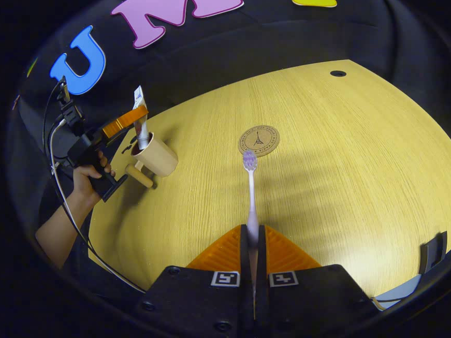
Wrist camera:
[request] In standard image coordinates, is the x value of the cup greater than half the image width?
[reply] no
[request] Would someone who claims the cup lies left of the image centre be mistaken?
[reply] no
